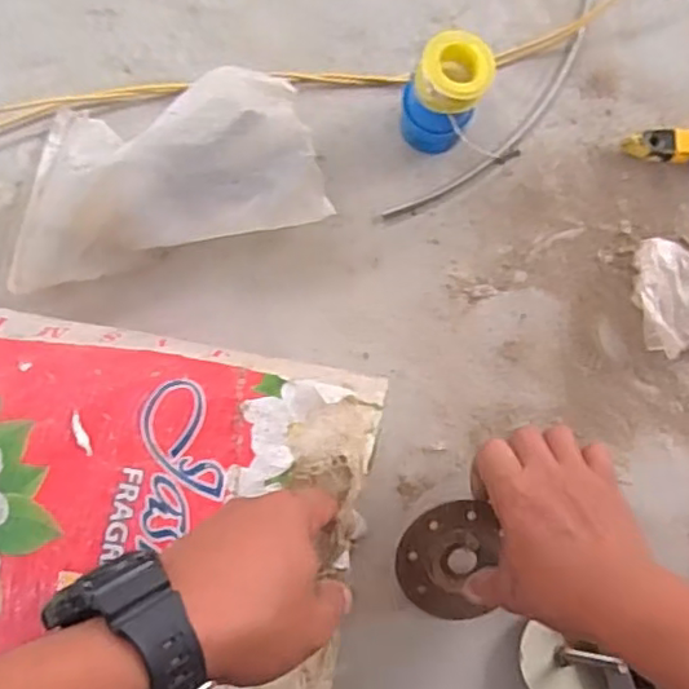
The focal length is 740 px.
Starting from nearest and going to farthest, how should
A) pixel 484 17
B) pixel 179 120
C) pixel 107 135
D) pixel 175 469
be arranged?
pixel 175 469
pixel 179 120
pixel 107 135
pixel 484 17

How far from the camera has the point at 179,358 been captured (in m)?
0.454

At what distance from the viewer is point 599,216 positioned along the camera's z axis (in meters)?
0.607

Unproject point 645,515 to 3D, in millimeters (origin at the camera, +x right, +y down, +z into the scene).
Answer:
(223, 126, 548)

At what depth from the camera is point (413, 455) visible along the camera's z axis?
0.550 metres

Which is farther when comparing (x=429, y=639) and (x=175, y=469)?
(x=429, y=639)

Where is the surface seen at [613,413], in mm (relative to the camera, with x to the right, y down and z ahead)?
(205, 52, 566)

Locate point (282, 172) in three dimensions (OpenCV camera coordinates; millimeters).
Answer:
(-44, -122, 530)

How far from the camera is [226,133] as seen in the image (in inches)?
20.37

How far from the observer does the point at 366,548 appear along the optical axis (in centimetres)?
52.9

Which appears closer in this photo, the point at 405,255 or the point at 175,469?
the point at 175,469

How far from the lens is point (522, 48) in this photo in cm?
64.3

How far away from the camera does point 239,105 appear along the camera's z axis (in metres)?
0.532

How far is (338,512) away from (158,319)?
225 mm

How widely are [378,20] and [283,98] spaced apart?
14.3cm

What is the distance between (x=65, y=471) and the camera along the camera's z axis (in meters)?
0.421

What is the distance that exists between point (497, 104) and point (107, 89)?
323 mm

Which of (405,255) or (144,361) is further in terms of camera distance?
(405,255)

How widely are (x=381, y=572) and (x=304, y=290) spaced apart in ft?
0.716

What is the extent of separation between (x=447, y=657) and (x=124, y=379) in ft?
0.968

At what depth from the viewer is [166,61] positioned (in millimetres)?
626

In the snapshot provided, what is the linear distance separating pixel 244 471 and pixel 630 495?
304 millimetres

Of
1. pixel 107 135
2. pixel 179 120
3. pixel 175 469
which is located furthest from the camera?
pixel 107 135
